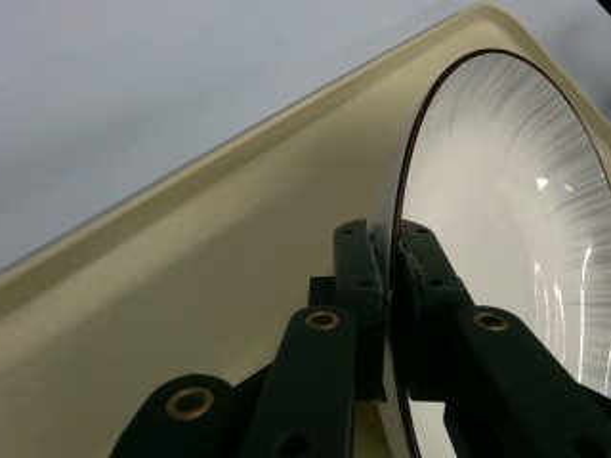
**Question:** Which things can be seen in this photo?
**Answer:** A dish, a tray and gripper jaws

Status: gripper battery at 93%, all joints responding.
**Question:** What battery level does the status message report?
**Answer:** The gripper battery is at 93%.

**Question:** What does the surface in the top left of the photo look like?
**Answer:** Plain, pale bluish-grey

**Question:** From where this photo was taken, how far away is the spot at pixel (302, 33) (meters)? Digits only.
**Answer:** 0.224

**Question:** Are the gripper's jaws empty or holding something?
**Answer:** Holding something

